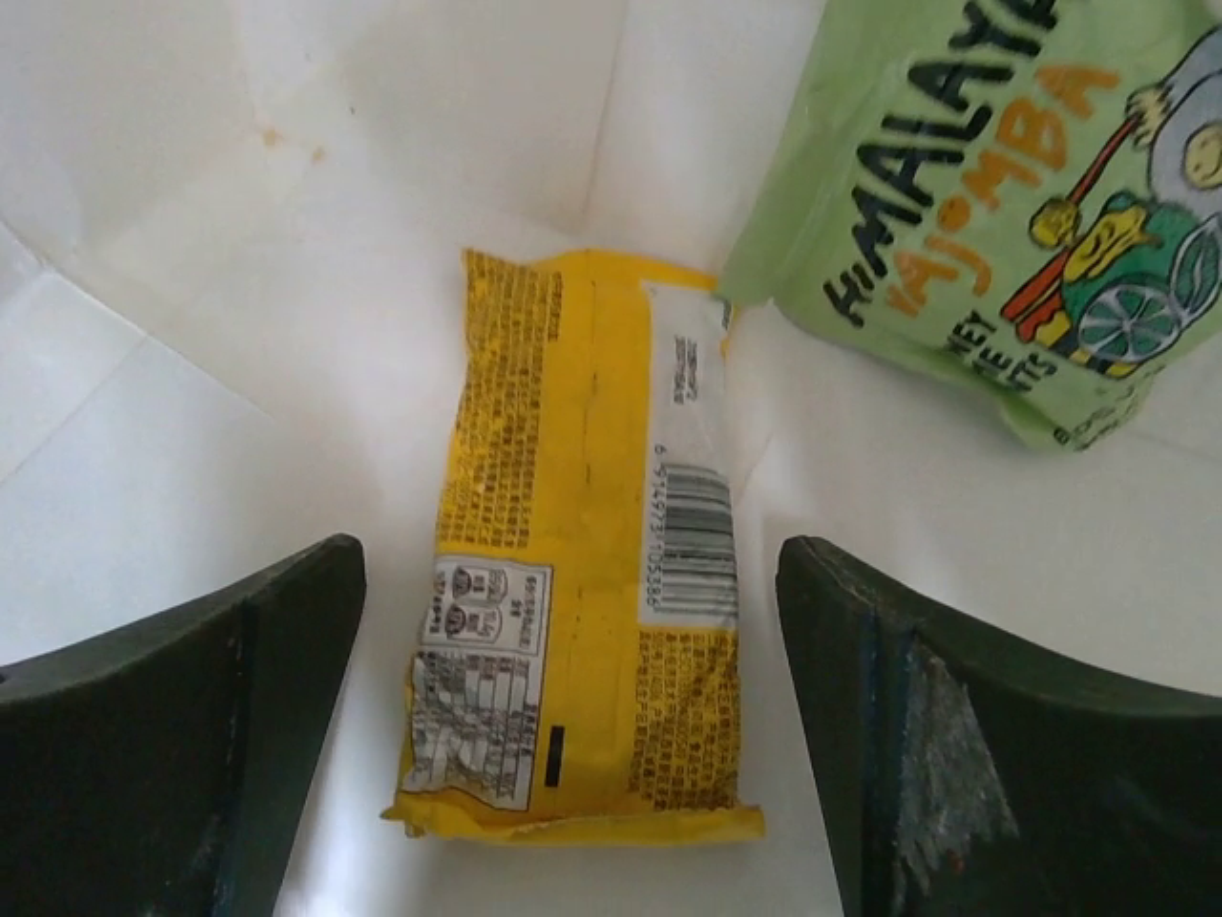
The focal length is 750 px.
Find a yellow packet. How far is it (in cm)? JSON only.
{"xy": [573, 497], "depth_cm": 14.5}
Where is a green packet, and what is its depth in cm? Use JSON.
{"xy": [993, 172], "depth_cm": 13.9}
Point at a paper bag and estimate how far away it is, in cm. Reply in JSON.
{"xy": [287, 287], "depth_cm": 17.6}
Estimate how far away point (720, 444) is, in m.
0.16
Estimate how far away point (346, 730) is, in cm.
14.2
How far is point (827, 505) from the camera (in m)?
0.17
